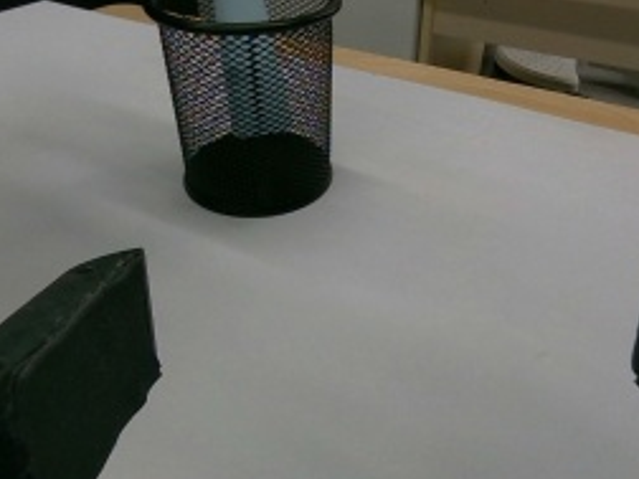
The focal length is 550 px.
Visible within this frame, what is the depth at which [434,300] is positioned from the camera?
23.6 cm

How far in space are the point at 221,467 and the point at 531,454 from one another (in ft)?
0.33

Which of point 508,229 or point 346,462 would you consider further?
point 508,229

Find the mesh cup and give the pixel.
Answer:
(249, 92)

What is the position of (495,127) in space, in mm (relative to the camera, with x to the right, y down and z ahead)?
(118, -74, 362)

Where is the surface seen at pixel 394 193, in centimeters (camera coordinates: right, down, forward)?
(4.1, -2.5, 30.1)

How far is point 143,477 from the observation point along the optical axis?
0.17 m

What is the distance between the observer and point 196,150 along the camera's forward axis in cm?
27.5

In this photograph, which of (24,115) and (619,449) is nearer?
(619,449)

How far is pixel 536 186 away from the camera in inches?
12.04

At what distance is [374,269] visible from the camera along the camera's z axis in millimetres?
252

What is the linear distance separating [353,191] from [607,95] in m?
1.90

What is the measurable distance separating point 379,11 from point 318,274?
1395 mm

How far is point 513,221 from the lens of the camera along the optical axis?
280mm

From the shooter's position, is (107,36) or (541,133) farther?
(107,36)

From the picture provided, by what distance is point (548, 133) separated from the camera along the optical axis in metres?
0.36

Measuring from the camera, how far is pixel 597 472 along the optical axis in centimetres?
17.2

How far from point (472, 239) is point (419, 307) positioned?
0.186ft
